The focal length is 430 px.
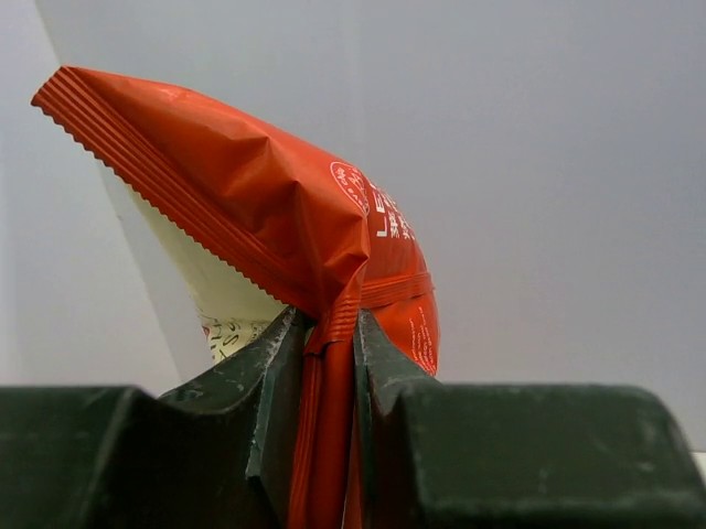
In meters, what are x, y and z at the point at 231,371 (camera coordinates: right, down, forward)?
(-0.023, 0.021, 0.089)

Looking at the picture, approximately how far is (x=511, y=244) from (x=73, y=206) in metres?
0.60

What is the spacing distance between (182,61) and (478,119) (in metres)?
0.39

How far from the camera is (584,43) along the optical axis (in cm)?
48.8

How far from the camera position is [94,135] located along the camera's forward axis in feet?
0.35

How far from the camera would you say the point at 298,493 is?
0.10 metres

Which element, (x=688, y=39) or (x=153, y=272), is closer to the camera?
(x=688, y=39)

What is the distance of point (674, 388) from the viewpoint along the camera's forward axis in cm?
69.3

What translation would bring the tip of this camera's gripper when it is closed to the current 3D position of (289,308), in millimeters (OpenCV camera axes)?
(-12, -5, -15)

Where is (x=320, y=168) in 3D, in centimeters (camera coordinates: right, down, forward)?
(-0.7, -3.0, 12.8)

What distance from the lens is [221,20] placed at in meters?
0.53

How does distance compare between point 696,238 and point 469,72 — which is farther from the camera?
point 696,238

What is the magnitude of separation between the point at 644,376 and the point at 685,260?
0.692 feet

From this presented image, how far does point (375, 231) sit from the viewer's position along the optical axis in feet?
0.47

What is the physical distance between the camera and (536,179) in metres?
0.56

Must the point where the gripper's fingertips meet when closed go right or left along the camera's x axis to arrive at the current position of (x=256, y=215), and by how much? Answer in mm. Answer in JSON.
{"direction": "left", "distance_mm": 19}

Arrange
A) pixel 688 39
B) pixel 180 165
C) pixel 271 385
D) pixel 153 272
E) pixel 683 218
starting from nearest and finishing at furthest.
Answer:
pixel 271 385 < pixel 180 165 < pixel 688 39 < pixel 683 218 < pixel 153 272

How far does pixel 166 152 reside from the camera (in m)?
0.11

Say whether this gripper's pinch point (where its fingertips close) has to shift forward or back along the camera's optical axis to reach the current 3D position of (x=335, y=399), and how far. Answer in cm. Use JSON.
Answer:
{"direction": "back", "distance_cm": 4.1}

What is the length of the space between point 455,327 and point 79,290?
0.55 metres

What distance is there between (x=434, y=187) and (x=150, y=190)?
51.5 cm

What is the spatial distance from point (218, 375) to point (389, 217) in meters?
0.09

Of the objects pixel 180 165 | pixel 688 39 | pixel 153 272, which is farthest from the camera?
pixel 153 272

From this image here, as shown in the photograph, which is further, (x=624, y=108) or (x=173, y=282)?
(x=173, y=282)

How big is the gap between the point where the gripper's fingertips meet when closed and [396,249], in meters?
0.04

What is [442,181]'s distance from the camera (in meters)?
0.58

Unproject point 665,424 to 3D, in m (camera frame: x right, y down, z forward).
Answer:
(0.025, 0.012, 0.033)
